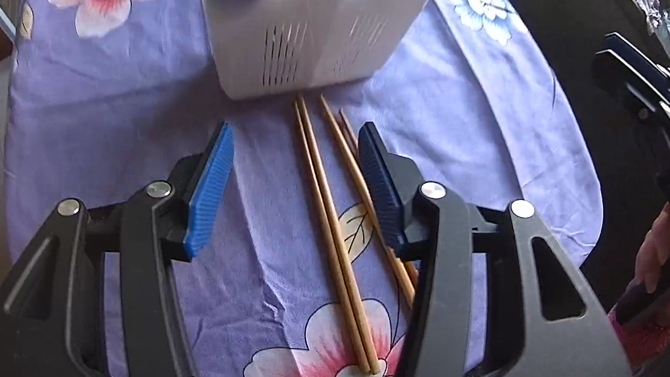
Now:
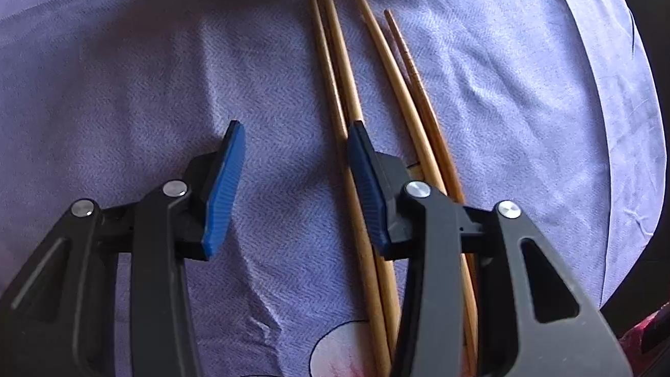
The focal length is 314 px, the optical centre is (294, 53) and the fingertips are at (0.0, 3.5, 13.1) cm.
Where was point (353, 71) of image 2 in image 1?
[318, 148]
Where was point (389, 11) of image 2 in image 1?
[341, 111]
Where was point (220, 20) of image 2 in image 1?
[237, 119]
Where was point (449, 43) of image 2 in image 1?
[382, 127]
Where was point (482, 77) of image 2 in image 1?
[406, 147]
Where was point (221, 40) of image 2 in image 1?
[238, 131]
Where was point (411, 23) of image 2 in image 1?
[356, 116]
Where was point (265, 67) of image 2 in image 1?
[266, 147]
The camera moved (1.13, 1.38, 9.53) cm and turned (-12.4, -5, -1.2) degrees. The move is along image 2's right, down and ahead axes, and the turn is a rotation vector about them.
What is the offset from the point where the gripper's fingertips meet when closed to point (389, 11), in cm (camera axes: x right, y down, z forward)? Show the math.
Match in image 1: (341, 111)
Lens distortion: too large to triangulate
Depth by eye ≈ 14.9 cm
Right of the camera ≈ 4.7 cm
Down from the camera ≈ -2.1 cm
From the fingertips = (right, down, depth) - fingertips = (4.7, -2.1, 14.9) - (0.0, 3.5, 13.1) = (4.7, -5.6, 1.8) cm
Between the fingers? no
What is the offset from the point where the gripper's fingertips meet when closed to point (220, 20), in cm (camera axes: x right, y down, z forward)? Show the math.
Match in image 1: (237, 119)
Lens distortion: small
Without the rotation = (237, 119) rotated by (12.4, 5, 1.2) degrees = (265, 49)
Shift in x = 265 - 220 = 45 px
Pixels from centre = 265 - 294 = -29 px
Depth = (focal length * move right - pixels from centre * move ahead) / shift = (314 * 1.13 - (-29) * 9.53) / 45 = (354.82 - (-276.37)) / 45 = 631.19 / 45 = 14.0 cm
Right of the camera = (x - centre x) * depth / focal length = (220 - 294) * 14.0 / 314 = -3.3 cm
Down from the camera = (y - centre y) * depth / focal length = (20 - 53) * 14.0 / 314 = -1.5 cm
From the fingertips = (right, down, depth) - fingertips = (-3.3, -1.5, 14.0) - (0.0, 3.5, 13.1) = (-3.3, -5.0, 0.9) cm
Between the fingers? no
